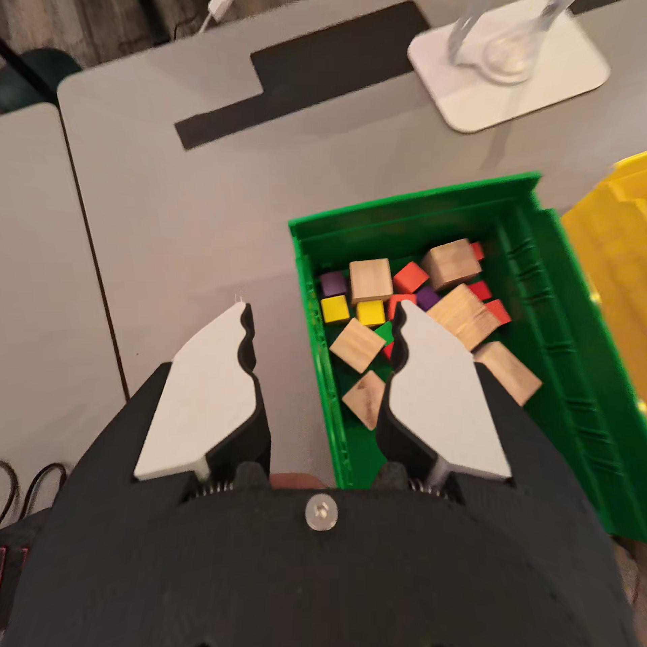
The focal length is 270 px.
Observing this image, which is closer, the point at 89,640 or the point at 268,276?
the point at 89,640

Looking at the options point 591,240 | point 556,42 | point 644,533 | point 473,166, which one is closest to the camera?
point 644,533

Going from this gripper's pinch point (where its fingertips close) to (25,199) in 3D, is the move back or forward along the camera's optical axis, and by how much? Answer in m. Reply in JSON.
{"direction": "forward", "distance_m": 0.211}

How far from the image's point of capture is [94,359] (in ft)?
1.027

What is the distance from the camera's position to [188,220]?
0.338 meters

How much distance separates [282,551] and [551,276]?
0.279 meters

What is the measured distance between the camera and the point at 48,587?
1.72 inches

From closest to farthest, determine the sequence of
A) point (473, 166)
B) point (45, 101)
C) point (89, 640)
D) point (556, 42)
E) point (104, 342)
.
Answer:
point (89, 640), point (104, 342), point (473, 166), point (556, 42), point (45, 101)

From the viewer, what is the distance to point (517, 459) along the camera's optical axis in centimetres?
6.1

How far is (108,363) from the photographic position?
0.312 metres

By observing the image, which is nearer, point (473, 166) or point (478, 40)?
point (473, 166)

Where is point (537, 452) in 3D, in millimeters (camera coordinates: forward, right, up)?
(63, 49, -30)

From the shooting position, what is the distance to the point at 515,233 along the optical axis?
0.253 meters

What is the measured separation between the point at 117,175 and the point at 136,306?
0.182 meters

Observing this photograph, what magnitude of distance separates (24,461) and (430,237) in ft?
1.632

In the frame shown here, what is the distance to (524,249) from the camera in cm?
24.4

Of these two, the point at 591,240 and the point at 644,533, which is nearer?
the point at 644,533

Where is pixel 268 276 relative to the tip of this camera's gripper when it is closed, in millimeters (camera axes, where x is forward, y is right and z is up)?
(178, -66, 46)

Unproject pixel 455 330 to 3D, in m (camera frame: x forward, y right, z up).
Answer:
(0.249, 0.121, -0.007)

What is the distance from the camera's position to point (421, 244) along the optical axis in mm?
291

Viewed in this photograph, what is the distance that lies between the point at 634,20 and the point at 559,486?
67.3 cm

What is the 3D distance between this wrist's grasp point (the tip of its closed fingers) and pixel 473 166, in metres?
0.329

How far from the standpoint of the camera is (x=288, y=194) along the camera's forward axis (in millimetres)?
341

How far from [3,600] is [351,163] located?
1.803 ft

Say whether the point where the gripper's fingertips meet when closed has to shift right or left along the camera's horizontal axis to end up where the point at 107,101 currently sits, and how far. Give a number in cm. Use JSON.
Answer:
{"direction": "left", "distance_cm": 30.0}

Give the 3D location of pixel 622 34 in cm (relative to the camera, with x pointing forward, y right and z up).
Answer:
(37.2, 41.0, 39.6)

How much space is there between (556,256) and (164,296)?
389mm
